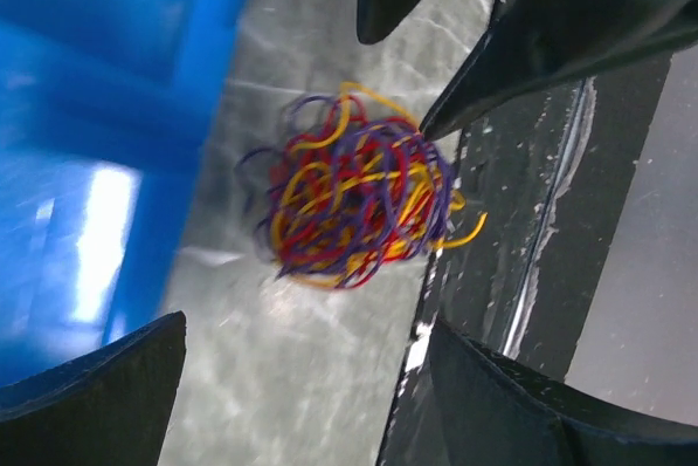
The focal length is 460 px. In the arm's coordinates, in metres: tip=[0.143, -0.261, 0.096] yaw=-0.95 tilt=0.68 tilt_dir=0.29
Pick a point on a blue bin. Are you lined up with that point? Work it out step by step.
Blue bin: pixel (85, 89)
Going straight down, the gripper lands at: (269, 268)
Error right in the picture ≈ -0.056 m
Error up in the picture ≈ 0.068 m
Picture right, in the arm's axes = (cos(yaw), sin(yaw)) = (cos(-0.95), sin(-0.95)) = (0.582, -0.813)
Picture up, in the arm's axes = (-sin(yaw), cos(yaw)) = (0.813, 0.582)
Move = error right * picture right + error up * picture up = -0.056 * (0.582, -0.813) + 0.068 * (0.813, 0.582) = (0.023, 0.085) m
Goal = tip + move = (0.143, -0.261) + (0.023, 0.085) = (0.166, -0.176) m
Length of the move = sqrt(0.023^2 + 0.085^2) = 0.088 m
Lined up (within 0.02 m)? 0.088 >= 0.02, so no
